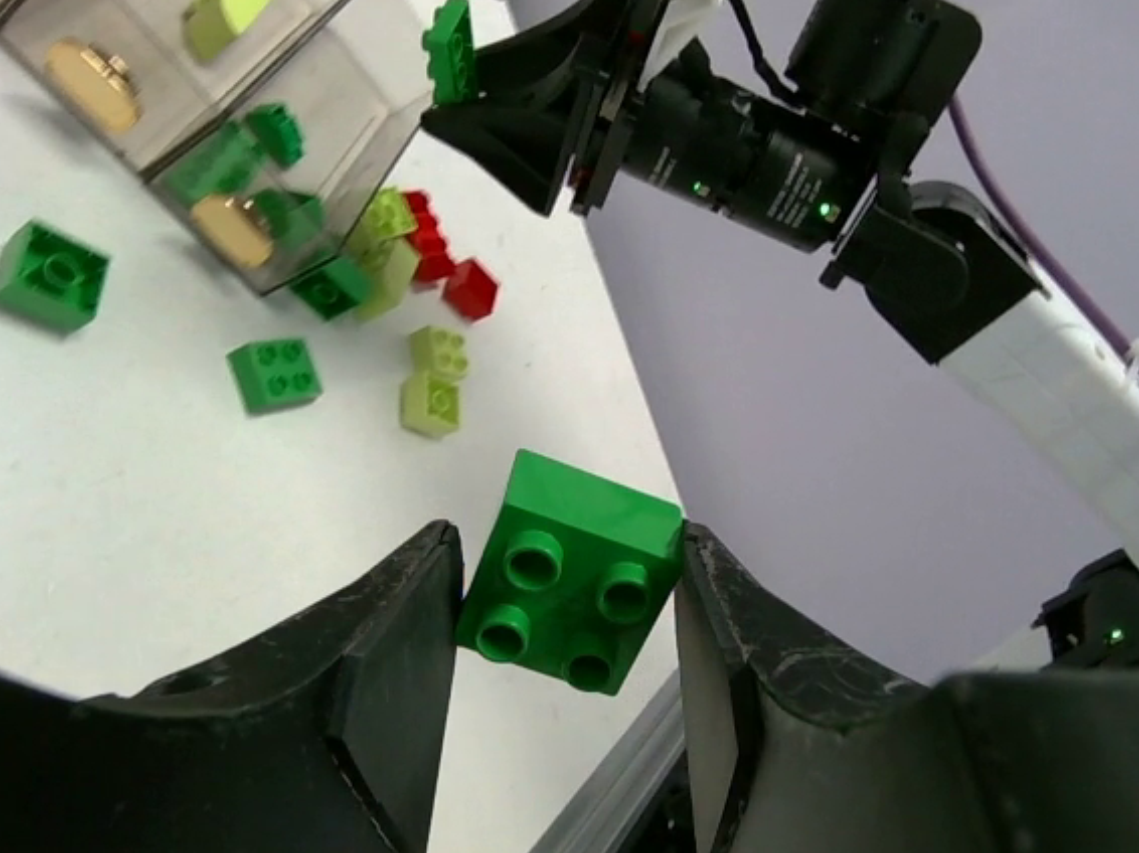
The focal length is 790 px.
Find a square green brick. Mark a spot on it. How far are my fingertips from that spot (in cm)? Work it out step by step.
Where the fingertips would meet: pixel (568, 541), depth: about 14.9 cm
Square green brick: pixel (574, 572), depth: about 13.0 cm
Forward = object depth - fingertip depth = 13.0 - 14.9 = -1.9 cm
Right of the fingertips: about 0.2 cm
Down from the fingertips: about 0.3 cm
Straight-line distance = sqrt(forward^2 + right^2 + down^2) = sqrt((-1.9)^2 + 0.2^2 + 0.3^2) = 1.9 cm
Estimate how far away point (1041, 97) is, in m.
0.663
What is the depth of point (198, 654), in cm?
35.0
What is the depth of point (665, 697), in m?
0.688
